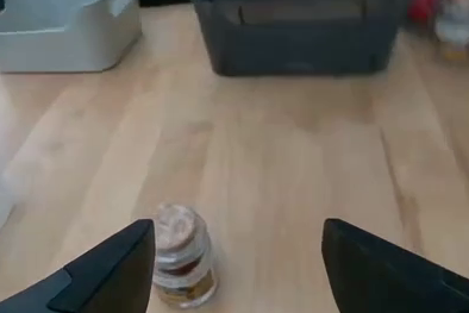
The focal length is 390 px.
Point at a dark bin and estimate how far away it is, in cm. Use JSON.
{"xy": [310, 32], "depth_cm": 34.4}
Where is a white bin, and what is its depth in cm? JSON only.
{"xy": [67, 27], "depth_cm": 41.4}
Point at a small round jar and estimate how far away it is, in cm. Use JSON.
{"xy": [186, 282], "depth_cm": 21.3}
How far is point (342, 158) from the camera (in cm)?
30.2
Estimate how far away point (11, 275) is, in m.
0.271
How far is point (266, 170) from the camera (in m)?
0.305
